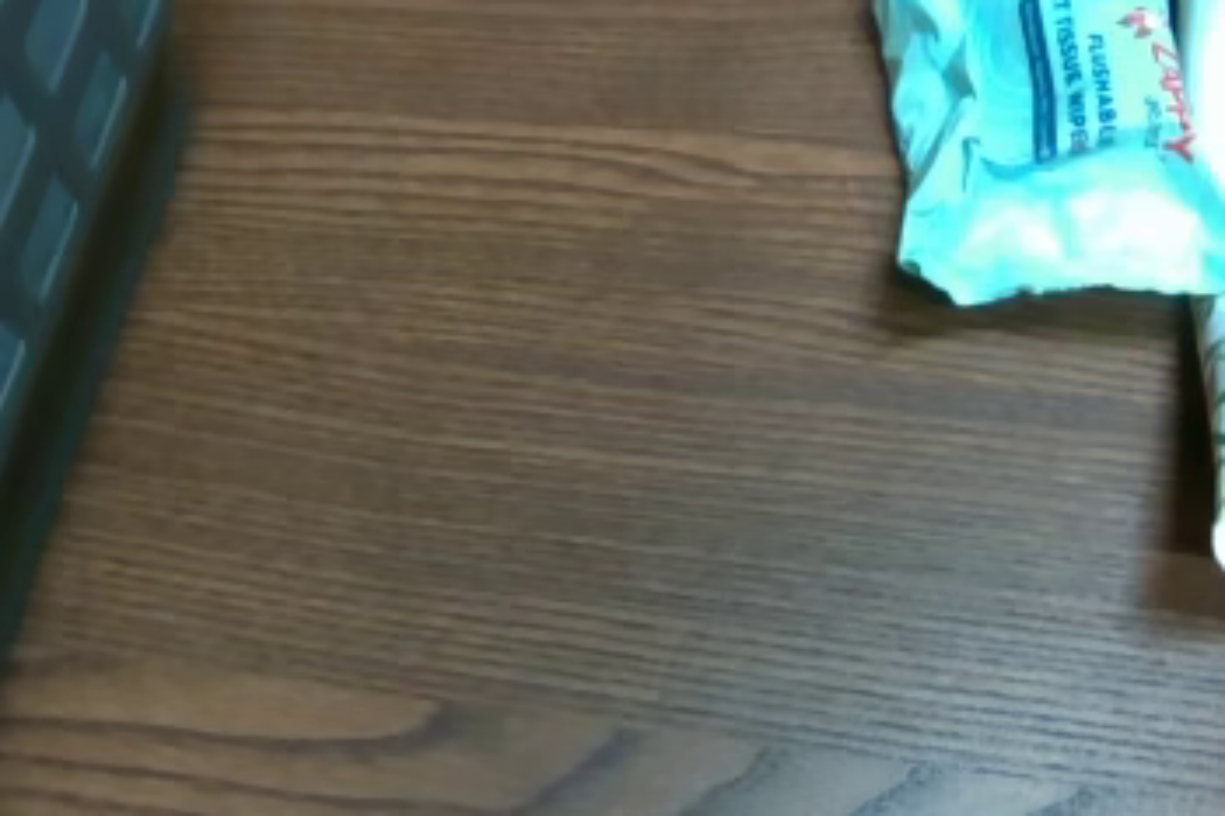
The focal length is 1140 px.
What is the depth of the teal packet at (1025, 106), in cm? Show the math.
Real size ≈ 6.4 cm
Endpoints: (895, 113), (1189, 99)
Apparent size = √((1189 - 895)² + (113 - 99)²) = 294 px
Depth = focal length × real size / apparent size = 1140 × 6.4 / 294 = 24.8 cm
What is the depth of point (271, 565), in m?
0.263
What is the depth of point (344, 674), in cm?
25.1
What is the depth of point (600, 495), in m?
0.262
